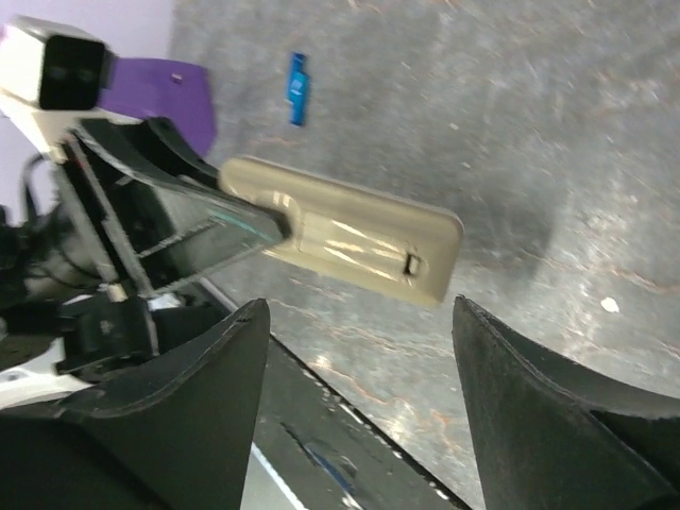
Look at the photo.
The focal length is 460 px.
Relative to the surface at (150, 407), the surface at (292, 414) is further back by 349 millimetres.
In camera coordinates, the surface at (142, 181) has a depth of 240 millimetres.
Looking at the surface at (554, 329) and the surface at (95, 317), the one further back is the surface at (95, 317).
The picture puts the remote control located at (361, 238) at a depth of 222 millimetres.
